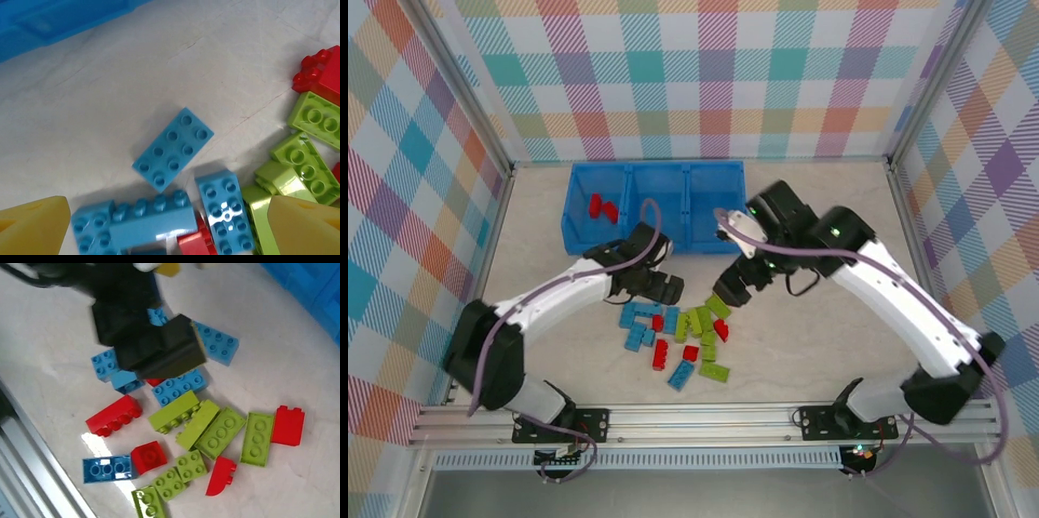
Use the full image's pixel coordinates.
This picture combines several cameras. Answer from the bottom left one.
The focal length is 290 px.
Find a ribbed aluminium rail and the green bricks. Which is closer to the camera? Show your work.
Ribbed aluminium rail: at (40, 447), depth ≈ 39.6 cm
Green bricks: at (221, 432), depth ≈ 35.8 cm
Depths: 35.8 < 39.6
Closer: green bricks
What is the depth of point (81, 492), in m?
0.382
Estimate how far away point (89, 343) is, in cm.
40.1
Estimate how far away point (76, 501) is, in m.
0.383
